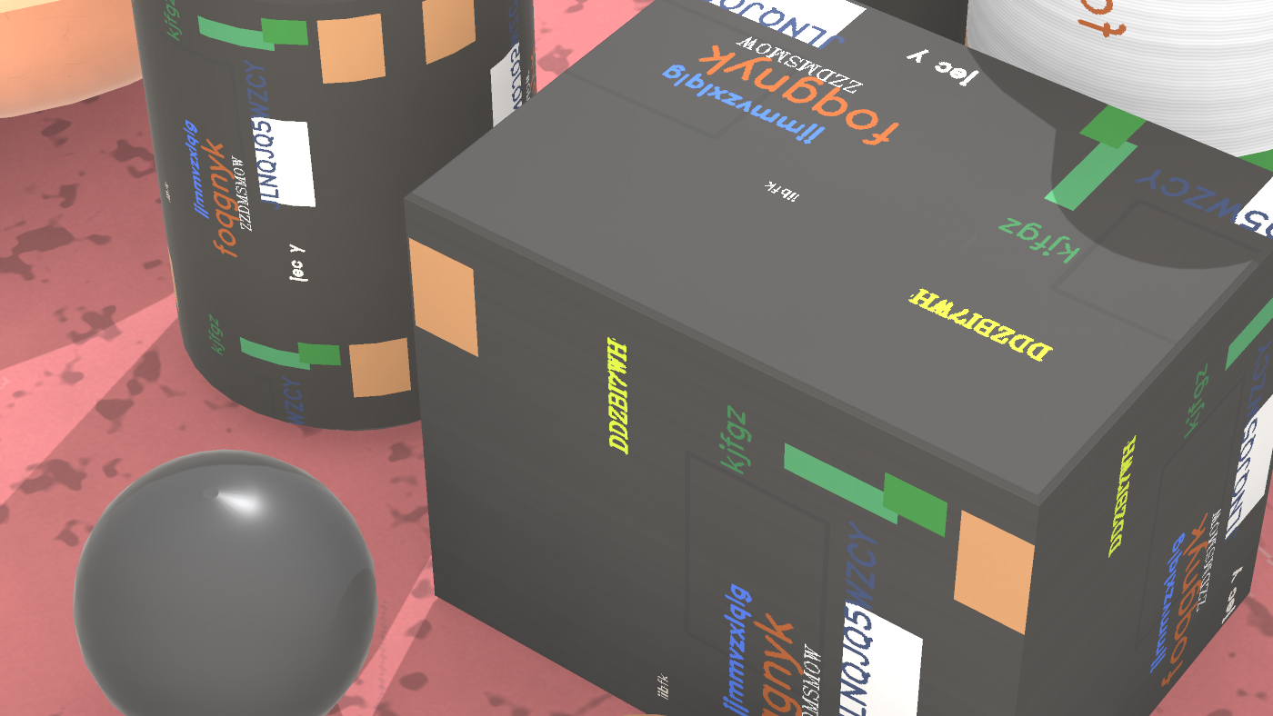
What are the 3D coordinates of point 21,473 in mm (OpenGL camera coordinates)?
(-98, -18, -473)

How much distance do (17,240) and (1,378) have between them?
1.40 inches

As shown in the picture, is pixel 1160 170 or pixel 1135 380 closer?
pixel 1135 380

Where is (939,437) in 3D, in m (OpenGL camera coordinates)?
(0.037, -0.010, -0.363)

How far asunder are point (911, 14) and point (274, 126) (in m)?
0.103

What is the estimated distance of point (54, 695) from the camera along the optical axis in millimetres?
438

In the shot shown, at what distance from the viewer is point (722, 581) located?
40.4cm

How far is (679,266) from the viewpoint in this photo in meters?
0.388

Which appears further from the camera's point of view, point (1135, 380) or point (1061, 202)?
point (1061, 202)

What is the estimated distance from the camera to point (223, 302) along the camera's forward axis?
462 mm

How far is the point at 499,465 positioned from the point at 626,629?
0.030 metres

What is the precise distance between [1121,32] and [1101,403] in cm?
7.4

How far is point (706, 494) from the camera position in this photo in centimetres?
39.5

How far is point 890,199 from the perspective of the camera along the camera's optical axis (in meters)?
0.398

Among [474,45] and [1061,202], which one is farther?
[474,45]

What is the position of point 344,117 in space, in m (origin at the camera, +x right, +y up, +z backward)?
(-0.042, 0.035, -0.430)

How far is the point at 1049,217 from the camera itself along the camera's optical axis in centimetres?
39.4

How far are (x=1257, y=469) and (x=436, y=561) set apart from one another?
0.398 feet

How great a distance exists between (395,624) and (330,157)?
71mm

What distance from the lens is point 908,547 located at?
1.230ft

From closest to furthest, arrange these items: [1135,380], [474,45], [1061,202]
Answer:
[1135,380]
[1061,202]
[474,45]

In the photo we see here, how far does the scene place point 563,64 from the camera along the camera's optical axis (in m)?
0.553

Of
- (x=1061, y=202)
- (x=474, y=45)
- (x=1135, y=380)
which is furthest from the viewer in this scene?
(x=474, y=45)
